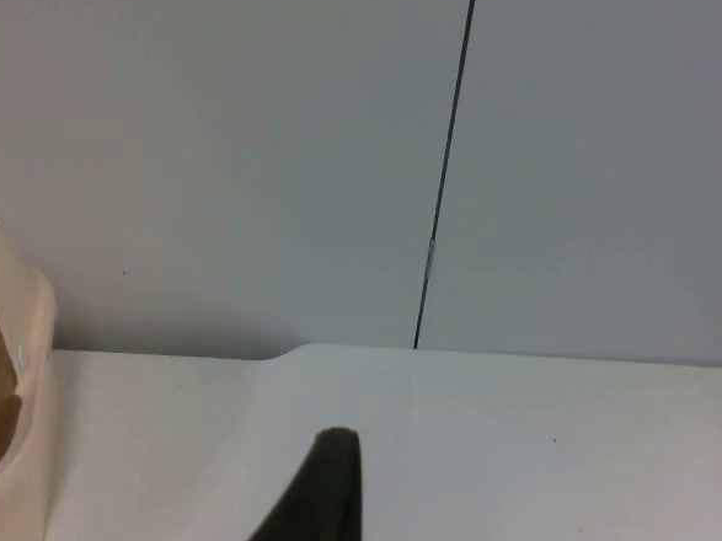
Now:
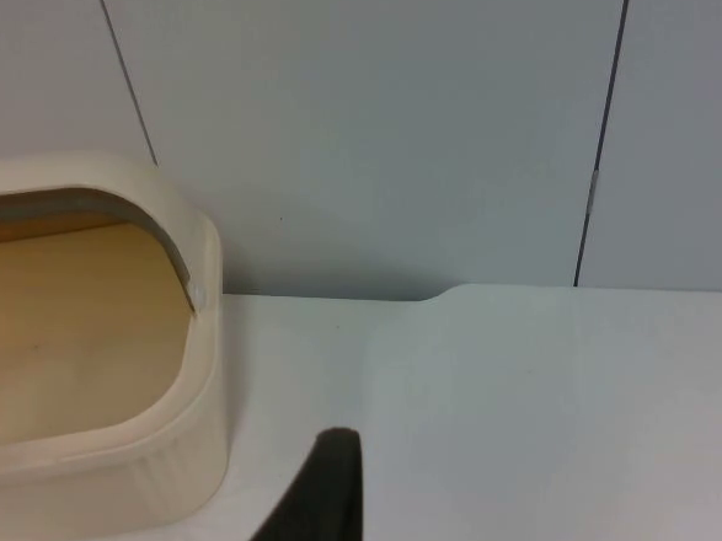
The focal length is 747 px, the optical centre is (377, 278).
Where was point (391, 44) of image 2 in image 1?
[238, 110]
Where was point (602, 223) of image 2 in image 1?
[438, 288]
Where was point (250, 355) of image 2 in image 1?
[80, 417]
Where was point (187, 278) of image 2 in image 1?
[9, 335]
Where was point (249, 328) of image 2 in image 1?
[81, 388]
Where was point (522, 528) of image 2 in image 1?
out of view
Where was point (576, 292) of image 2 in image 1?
[413, 353]
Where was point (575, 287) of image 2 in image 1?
[414, 348]
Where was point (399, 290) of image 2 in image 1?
[244, 349]
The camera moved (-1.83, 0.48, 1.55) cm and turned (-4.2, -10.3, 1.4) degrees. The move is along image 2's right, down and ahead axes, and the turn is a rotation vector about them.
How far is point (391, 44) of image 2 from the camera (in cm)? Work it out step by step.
Same point in image 1: (238, 110)
Lens distortion: small
Without the rotation = (238, 110) rotated by (4.2, 10.3, -1.4) degrees = (368, 57)
Parallax in x = 368 − 391 = -23 px
Pixels from centre = 368 − 377 = -9 px
Depth = (focal length × move right − pixels from centre × move ahead) / parallax = (747 × (-1.83) − (-9) × 1.55) / (-23) = (-1367.01 − (-13.95)) / (-23) = -1353.06 / (-23) = 58.8 cm
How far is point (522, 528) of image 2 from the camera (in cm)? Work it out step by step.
Same point in image 1: out of view, so can't triangulate
Depth ≈ 57.2 cm
